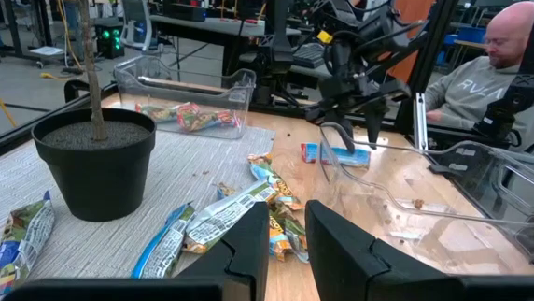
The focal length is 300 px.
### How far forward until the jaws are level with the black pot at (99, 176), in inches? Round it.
7 in

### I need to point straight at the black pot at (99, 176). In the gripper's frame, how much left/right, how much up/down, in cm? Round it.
left by 17 cm, then down by 6 cm

